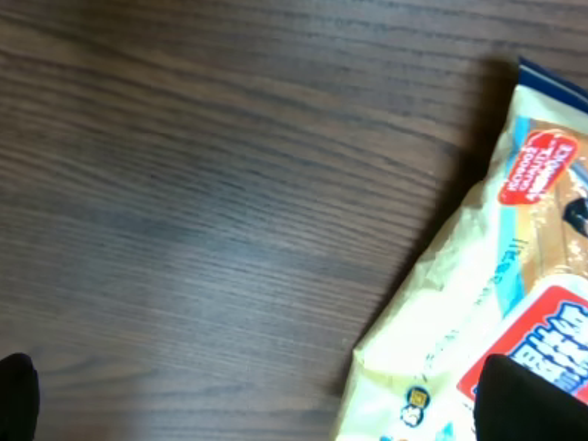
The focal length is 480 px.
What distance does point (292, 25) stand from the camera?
0.177 metres

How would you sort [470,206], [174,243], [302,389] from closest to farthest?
[470,206]
[174,243]
[302,389]

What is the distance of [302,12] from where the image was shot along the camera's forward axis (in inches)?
6.90

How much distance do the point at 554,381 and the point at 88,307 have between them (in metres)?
0.218

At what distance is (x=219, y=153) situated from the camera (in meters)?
0.199

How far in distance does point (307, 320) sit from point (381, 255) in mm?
51

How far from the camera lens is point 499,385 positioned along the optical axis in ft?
0.279

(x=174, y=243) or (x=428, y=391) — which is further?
(x=428, y=391)

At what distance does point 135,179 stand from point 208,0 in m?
0.079

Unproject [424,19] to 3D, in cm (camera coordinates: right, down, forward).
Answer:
(4.8, -7.4, 18.0)

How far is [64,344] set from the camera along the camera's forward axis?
24.2cm

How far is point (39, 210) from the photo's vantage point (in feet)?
0.672

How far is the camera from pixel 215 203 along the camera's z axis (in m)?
0.210

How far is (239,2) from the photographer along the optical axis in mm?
172

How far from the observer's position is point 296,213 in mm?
215

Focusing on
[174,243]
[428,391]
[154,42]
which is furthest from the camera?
[428,391]

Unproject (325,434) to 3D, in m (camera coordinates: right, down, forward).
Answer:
(0.018, 0.126, 0.288)

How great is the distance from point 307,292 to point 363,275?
0.028m

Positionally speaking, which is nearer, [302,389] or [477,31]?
[477,31]

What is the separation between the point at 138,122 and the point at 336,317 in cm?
13.4

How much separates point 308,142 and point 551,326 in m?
0.126

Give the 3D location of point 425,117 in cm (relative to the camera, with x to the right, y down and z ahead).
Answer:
(5.3, -4.2, 19.9)

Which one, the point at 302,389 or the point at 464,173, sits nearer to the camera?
the point at 464,173
